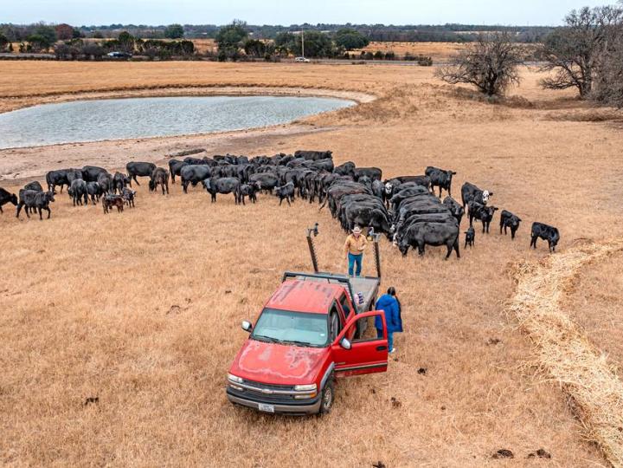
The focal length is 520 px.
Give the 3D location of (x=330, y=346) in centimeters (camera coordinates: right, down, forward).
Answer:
(34, 202, 937)

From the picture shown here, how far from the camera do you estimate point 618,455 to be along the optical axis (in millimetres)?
7842

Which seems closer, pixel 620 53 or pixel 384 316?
pixel 384 316

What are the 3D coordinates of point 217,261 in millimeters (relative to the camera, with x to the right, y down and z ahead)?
(-2893, 847, 16351)

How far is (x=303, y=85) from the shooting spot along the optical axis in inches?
2789

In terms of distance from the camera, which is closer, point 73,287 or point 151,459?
point 151,459

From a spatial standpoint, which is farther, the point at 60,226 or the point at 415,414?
the point at 60,226

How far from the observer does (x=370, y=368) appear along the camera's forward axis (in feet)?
31.6

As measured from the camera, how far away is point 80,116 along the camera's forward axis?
180 ft

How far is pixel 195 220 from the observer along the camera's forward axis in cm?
2089

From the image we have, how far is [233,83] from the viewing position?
239 feet

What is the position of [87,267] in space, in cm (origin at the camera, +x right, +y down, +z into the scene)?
(-685, 103, 1646)

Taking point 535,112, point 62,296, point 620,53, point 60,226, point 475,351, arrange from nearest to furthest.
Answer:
point 475,351, point 62,296, point 60,226, point 620,53, point 535,112

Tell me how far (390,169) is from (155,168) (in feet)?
41.8

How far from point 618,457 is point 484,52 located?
53832 millimetres

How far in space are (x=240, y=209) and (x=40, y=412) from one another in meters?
13.8

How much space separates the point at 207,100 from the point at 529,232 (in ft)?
179

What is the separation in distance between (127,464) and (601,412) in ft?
26.2

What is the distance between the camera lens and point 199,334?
474 inches

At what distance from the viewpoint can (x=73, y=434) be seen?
357 inches

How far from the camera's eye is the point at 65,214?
74.7 ft

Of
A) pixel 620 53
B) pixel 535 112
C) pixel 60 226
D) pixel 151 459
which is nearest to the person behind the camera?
pixel 151 459

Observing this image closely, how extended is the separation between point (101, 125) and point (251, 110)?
15626mm
